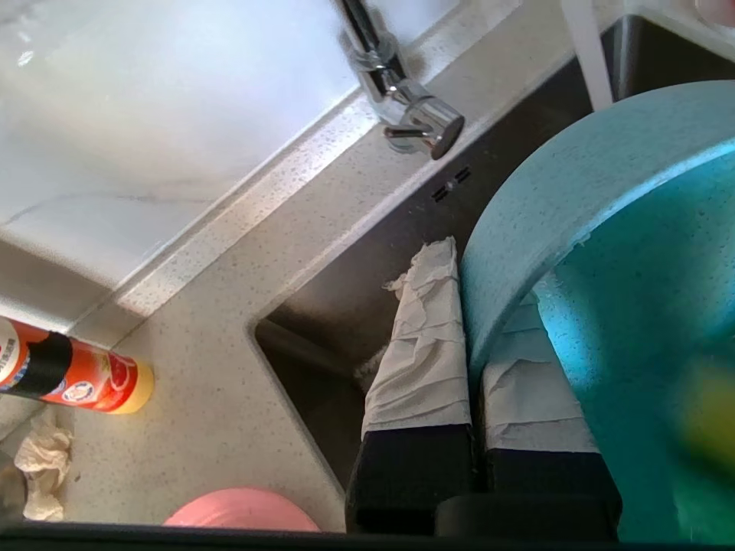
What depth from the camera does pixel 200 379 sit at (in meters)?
0.49

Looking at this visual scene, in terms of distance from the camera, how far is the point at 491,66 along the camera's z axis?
0.51m

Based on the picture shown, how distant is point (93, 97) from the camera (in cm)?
39.0

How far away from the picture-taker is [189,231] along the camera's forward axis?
517mm

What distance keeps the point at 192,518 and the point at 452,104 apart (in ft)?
1.46

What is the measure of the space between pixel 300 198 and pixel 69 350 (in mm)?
250

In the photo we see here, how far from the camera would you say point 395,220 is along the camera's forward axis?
20.00 inches

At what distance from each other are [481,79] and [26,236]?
0.44 metres

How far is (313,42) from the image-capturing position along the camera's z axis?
0.45 metres

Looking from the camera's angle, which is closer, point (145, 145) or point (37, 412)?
point (145, 145)

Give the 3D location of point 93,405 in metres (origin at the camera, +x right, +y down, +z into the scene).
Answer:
(-0.240, 0.114, 0.454)

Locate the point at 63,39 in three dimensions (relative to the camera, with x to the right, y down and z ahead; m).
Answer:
(-0.205, -0.160, 0.356)

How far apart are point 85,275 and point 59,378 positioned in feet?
0.36

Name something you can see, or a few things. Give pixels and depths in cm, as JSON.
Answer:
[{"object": "orange bottle", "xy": [34, 360], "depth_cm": 39.7}, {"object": "crumpled cloth scrap", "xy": [45, 459], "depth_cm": 49.4}]

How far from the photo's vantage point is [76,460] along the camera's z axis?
502mm

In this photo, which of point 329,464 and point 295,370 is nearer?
point 329,464

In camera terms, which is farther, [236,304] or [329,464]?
[236,304]

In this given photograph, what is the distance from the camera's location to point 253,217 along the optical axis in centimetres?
53.5
